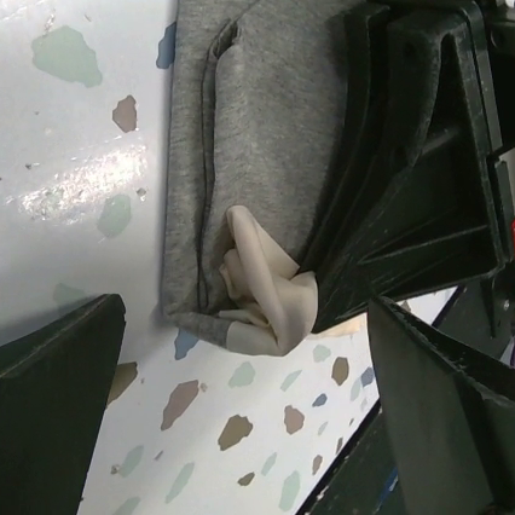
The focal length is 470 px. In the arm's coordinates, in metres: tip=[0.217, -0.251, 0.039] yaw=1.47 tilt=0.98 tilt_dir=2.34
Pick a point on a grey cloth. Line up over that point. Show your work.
Grey cloth: at (258, 92)
Spot straight below the gripper: (192, 288)
Offset right in the image ≈ 0.026 m
Offset up in the image ≈ 0.069 m
Image right, in the arm's axes = (cos(yaw), sin(yaw)) = (cos(1.47), sin(1.47)) = (0.101, 0.995)
Image up, in the arm's axes = (-sin(yaw), cos(yaw)) = (-0.995, 0.101)
Move = offset right * image right + offset up * image up = 0.026 * (0.101, 0.995) + 0.069 * (-0.995, 0.101) = (-0.066, 0.033) m
Goal = tip + move = (0.217, -0.251) + (-0.066, 0.033) = (0.151, -0.218) m
Distance to move = sqrt((-0.066)^2 + 0.033^2) = 0.074 m
Lined up to begin with (within 0.02 m)? 0.074 >= 0.02, so no
